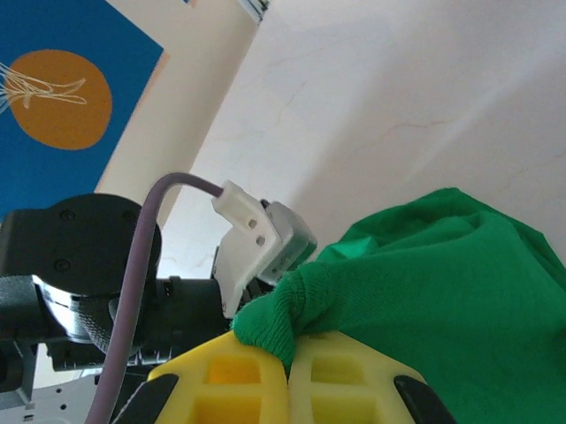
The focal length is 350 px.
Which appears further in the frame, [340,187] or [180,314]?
[340,187]

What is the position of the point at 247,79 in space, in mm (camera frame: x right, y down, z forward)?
(-70, -271, 709)

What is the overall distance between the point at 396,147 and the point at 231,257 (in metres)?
0.308

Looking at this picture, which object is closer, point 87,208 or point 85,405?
point 87,208

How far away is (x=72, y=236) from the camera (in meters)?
0.159

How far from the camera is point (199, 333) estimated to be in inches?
8.88

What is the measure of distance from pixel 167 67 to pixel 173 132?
0.128 meters

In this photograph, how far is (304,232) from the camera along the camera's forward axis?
8.60 inches

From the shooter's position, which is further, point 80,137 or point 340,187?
point 80,137

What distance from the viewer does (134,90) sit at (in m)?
0.661

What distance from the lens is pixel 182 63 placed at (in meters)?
0.720

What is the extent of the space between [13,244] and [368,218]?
1.126ft

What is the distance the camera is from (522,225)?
1.077 ft

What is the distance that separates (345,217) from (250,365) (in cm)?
40.2

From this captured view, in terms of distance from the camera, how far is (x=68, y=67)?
22.60 inches

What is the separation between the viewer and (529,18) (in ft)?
1.349

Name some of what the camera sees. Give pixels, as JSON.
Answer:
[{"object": "t-shirt", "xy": [442, 274]}]

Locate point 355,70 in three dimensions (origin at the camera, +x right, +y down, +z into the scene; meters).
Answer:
(0.117, -0.223, 0.543)
